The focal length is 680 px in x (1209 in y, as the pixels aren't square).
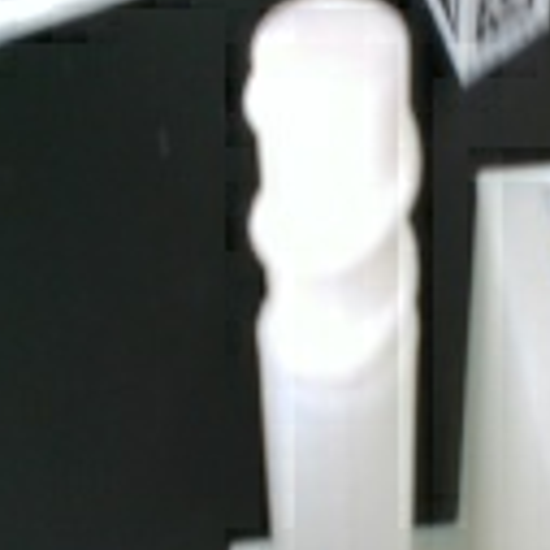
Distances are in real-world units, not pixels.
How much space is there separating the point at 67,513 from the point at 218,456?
0.039 metres

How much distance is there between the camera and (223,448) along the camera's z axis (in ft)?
0.577

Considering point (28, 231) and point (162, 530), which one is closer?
point (162, 530)

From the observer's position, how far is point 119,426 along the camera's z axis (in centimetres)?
18.3

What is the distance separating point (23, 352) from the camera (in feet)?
0.641

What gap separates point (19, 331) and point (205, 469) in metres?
0.061

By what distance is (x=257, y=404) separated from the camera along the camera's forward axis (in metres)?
0.178

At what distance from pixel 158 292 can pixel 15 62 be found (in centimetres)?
7.7

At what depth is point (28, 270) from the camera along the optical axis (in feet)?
0.672

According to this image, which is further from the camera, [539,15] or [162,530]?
[539,15]

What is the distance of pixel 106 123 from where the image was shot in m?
0.220

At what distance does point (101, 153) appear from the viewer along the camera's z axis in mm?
216

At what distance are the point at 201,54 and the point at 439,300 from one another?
9.1 centimetres

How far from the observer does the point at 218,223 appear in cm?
20.1

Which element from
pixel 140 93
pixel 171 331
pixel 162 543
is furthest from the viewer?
pixel 140 93

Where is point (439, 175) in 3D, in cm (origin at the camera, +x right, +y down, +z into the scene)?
(4.7, -1.6, 19.5)

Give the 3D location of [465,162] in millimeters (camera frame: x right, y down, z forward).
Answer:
(55, -18, 195)

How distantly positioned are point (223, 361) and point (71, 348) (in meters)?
0.043

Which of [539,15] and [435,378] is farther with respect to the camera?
[539,15]

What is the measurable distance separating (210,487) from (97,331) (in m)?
0.044

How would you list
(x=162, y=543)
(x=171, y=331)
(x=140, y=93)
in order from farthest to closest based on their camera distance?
(x=140, y=93), (x=171, y=331), (x=162, y=543)

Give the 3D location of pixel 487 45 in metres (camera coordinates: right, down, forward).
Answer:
(0.064, -0.039, 0.203)

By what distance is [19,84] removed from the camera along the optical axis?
0.231 m
